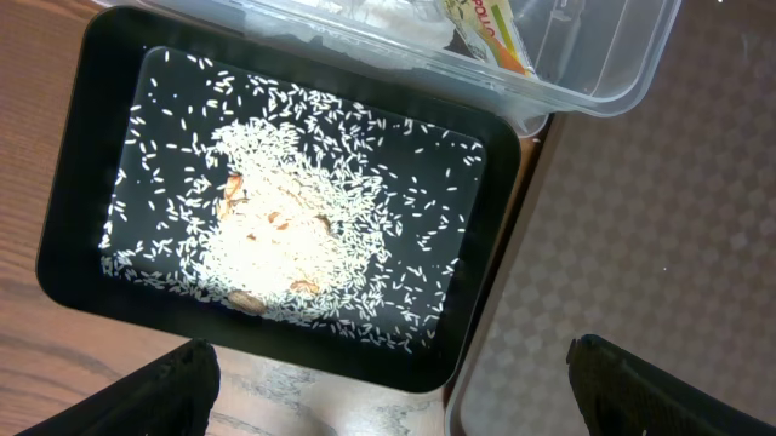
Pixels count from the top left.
How far ahead along the tool axis is the black tray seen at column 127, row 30 from the TCP in millimetres? Digits only. 199
Up or down, and how much, to bring the fingers in line with the black tray in the wrist camera picture in millimetres? 71 up
How far must I translate sideways so my jaws align with the black tray in millimetres? 164 to the left
